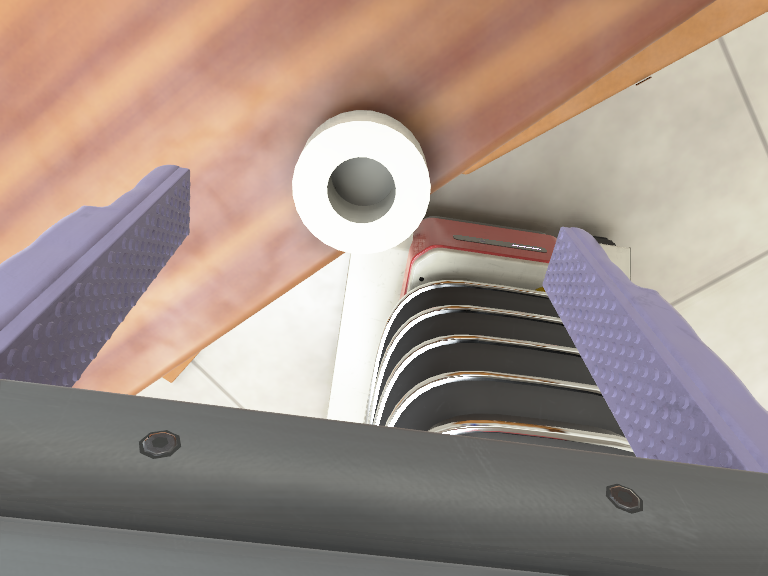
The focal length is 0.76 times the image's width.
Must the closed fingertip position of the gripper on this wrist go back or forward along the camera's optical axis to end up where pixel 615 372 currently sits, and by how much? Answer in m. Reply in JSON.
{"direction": "back", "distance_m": 0.054}

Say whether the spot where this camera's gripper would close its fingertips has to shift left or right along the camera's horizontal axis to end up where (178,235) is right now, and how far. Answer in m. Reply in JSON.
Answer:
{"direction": "left", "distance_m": 0.065}

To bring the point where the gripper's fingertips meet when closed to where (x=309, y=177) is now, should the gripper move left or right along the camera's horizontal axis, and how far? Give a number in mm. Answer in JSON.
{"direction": "left", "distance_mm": 33}

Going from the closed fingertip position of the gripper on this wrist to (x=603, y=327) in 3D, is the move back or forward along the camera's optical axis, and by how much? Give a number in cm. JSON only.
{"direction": "back", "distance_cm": 4.4}

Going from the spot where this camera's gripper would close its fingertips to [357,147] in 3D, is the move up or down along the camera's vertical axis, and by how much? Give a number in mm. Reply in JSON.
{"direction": "up", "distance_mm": 46}

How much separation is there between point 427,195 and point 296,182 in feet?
0.212

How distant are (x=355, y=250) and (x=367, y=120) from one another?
6.6 cm

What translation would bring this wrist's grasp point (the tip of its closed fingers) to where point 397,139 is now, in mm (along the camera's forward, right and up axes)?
(69, 9, 49)

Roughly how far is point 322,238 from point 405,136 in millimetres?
66

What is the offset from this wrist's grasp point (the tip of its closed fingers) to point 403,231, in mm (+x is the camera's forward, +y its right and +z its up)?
(91, 13, 8)

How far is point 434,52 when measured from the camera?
0.929 ft

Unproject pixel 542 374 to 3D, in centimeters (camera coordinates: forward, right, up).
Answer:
(76.9, 20.8, -11.3)

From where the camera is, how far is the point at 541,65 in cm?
28.6

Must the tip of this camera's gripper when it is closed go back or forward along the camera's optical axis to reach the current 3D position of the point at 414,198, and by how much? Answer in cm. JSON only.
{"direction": "forward", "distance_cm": 8.3}

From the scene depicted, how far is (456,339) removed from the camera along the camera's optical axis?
2.560 feet

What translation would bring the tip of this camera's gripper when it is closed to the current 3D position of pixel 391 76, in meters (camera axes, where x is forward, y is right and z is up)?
(0.081, 0.007, 0.083)

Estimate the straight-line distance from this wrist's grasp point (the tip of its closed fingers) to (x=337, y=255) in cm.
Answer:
13.0

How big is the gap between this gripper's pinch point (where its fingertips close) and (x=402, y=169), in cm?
8.5

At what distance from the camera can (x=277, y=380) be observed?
1.331 m

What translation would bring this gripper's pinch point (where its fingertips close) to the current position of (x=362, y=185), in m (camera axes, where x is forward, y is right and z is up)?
(0.107, -0.008, 0.034)
